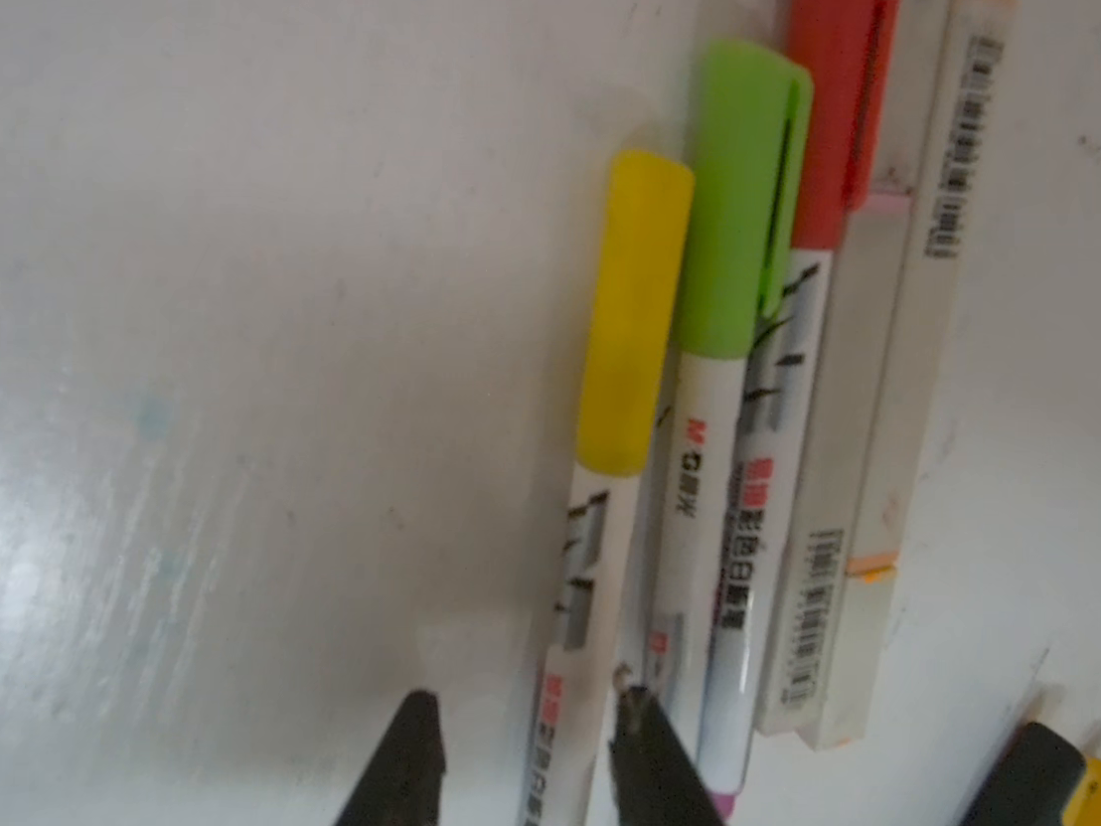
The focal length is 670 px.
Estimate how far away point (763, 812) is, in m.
0.144
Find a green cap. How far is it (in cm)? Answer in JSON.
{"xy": [754, 88], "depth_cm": 9.2}
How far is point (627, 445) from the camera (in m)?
0.096
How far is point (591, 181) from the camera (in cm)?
9.6
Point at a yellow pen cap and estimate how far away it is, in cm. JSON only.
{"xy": [648, 205], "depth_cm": 8.9}
